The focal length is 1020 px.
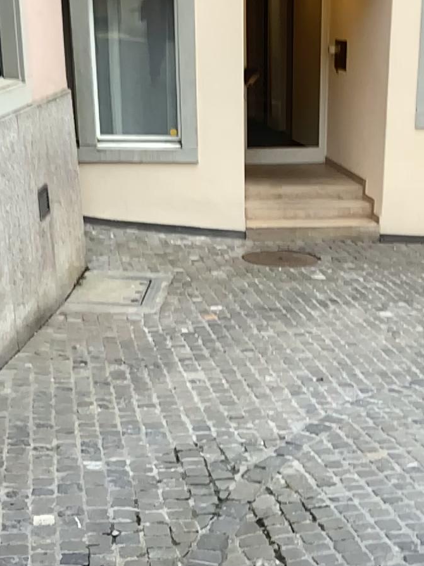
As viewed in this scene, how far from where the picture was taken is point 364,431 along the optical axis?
15.7ft

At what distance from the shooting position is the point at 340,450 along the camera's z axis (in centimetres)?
454

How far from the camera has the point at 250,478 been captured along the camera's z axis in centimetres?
422

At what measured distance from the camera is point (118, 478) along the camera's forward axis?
4.22m

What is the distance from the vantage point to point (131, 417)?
16.2 feet
